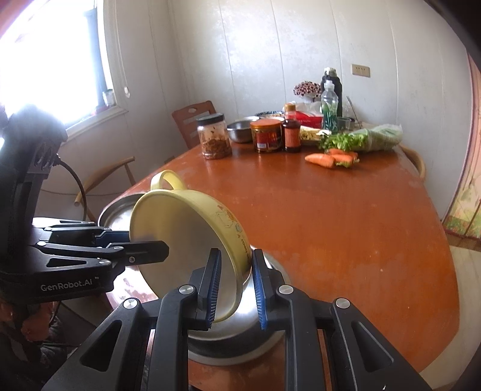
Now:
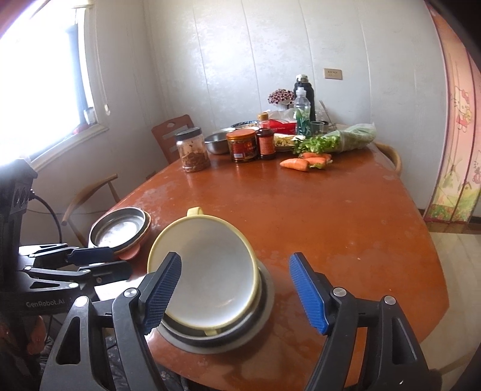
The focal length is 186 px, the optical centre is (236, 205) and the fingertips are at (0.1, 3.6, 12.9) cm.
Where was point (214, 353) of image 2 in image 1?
[221, 364]
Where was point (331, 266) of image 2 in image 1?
[352, 275]
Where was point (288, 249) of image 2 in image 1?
[310, 253]
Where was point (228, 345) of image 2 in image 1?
[237, 358]
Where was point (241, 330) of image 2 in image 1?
[251, 344]
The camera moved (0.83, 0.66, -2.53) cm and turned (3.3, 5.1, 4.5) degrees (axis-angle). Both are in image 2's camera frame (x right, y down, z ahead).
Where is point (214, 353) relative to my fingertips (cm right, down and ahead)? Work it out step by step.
Match in image 1: (221, 364)
Lens distortion: too large to triangulate
Depth by eye ≈ 13.0 cm
Right of the camera ≈ -2.0 cm
Down from the camera ≈ 13.5 cm
Offset = (right, down, depth) − fingertips = (-2.0, 13.5, 13.0) − (0.1, 3.6, 12.9) = (-2.1, 9.9, 0.1) cm
Would the fingertips close on that exact spot? no
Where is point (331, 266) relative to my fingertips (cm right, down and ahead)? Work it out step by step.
Match in image 1: (352, 275)
Lens distortion: too large to triangulate
Depth by eye ≈ 23.7 cm
Right of the camera ≈ 13.8 cm
Down from the camera ≈ 8.9 cm
Offset = (right, down, depth) − fingertips = (13.8, 8.9, 23.7) − (0.1, 3.6, 12.9) = (13.7, 5.3, 10.8) cm
Would the fingertips close on that exact spot? no
